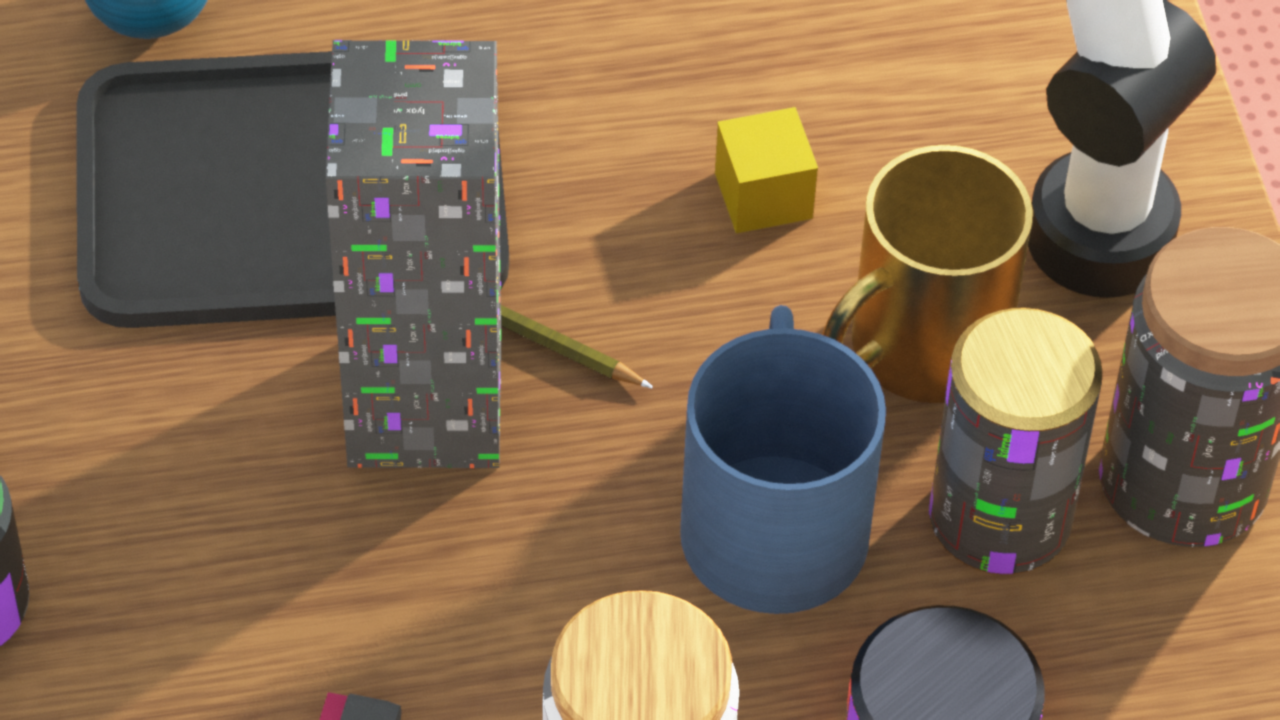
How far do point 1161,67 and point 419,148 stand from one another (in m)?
0.36

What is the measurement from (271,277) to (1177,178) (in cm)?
44.9

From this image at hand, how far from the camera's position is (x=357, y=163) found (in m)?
1.54

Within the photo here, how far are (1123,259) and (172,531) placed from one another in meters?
0.47

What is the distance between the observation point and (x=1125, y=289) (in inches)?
69.75

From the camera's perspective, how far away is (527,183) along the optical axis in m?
1.81

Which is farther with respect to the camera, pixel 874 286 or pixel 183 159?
pixel 183 159

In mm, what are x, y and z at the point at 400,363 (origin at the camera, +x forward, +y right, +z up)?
(1645, -107, -2)

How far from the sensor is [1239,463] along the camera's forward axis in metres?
1.64

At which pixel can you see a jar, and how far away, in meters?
(1198, 391), 1.595 meters

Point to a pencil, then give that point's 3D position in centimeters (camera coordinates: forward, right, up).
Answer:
(569, 347), at (174.4, -3.3, 0.6)

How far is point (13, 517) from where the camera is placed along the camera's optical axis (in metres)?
1.61

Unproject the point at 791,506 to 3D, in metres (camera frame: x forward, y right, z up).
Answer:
(1.599, 0.066, -0.064)

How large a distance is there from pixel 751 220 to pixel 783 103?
0.08 meters

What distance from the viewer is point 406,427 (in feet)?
5.53

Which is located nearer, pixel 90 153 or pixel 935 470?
pixel 935 470

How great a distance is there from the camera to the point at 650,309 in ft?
5.81

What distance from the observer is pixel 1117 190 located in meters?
1.73

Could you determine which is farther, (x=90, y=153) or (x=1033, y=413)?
(x=90, y=153)
